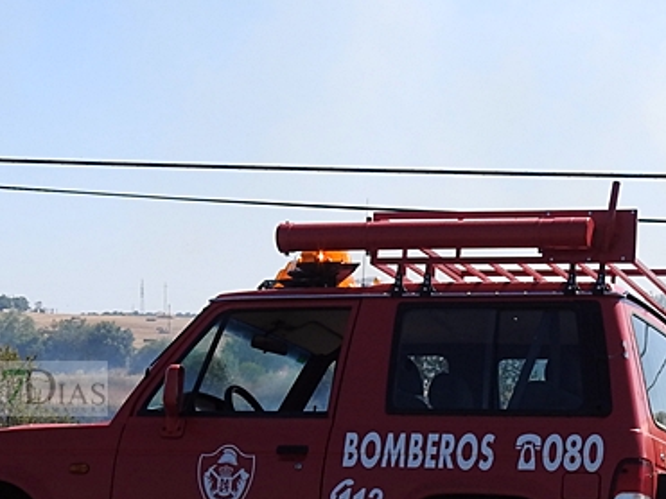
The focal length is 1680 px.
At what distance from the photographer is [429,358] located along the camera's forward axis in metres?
7.97

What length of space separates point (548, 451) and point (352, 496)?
98cm

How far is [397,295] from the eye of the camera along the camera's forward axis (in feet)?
26.8

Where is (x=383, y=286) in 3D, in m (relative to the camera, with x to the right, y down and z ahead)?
(0.25, 0.18, 8.27)

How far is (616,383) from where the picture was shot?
292 inches

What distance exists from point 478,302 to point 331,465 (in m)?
1.03

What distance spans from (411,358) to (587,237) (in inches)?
40.3

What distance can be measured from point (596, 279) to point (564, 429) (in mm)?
828

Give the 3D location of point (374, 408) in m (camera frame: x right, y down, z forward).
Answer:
(0.20, 0.75, 7.94)

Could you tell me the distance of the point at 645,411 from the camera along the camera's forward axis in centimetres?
742

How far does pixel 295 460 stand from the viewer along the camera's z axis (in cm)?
802

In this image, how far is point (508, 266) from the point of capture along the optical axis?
8.49 m

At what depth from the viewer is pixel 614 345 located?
7.49m

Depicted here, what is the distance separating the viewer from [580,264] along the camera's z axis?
8.44 metres

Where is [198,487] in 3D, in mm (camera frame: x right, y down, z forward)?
(-635, 1137, 8171)

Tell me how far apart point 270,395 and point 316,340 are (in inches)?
13.9

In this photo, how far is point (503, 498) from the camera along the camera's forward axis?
763 cm

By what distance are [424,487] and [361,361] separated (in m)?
0.72
